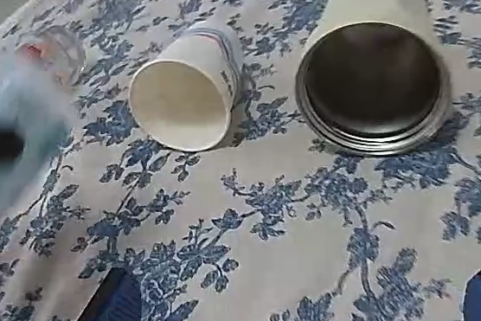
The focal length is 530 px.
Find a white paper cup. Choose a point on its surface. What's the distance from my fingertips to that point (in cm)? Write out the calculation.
Where the fingertips would meet: at (306, 288), depth ~ 12.9 cm
White paper cup: at (182, 95), depth ~ 34.6 cm
Forward = object depth - fingertip depth = 34.6 - 12.9 = 21.7 cm
Right of the fingertips ~ -8.0 cm
Down from the fingertips ~ -6.7 cm
Total distance = sqrt(forward**2 + right**2 + down**2) = sqrt(21.7**2 + (-8.0)**2 + (-6.7)**2) = 24.1 cm
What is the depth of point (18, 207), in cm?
35.2
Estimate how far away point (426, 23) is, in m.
0.297
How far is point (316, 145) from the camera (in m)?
0.347
